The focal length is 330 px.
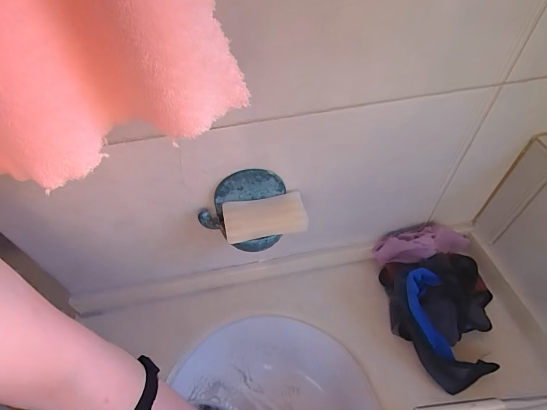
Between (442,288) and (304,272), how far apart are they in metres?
0.21

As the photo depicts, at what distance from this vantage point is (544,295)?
1.609 feet

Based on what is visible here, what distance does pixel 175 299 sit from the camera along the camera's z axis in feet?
1.81

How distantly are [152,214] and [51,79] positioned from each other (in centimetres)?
26.1

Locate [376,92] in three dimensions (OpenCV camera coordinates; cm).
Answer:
(10.4, -11.5, 34.7)

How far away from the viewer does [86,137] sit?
8.16 inches

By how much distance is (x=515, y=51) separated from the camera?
346 mm

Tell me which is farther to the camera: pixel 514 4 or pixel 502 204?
pixel 502 204

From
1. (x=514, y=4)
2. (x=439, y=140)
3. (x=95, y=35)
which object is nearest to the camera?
(x=95, y=35)

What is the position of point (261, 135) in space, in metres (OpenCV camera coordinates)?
(-0.014, -0.075, 0.366)

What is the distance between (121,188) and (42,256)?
174 mm

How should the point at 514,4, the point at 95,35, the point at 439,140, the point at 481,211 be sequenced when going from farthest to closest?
the point at 481,211
the point at 439,140
the point at 514,4
the point at 95,35

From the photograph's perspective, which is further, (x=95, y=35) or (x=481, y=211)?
(x=481, y=211)

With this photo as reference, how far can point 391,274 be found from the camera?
1.782 ft

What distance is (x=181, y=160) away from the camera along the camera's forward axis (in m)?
0.37

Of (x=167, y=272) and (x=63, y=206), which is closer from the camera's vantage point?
(x=63, y=206)

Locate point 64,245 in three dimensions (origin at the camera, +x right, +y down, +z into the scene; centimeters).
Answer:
(-28.3, 5.5, 43.6)

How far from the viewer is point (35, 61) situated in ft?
0.56

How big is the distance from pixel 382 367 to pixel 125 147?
46.0 centimetres

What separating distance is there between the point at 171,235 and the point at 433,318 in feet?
1.27

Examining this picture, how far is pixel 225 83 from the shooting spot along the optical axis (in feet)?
0.68

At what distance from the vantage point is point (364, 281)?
1.843 ft

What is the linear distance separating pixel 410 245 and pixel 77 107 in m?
0.48
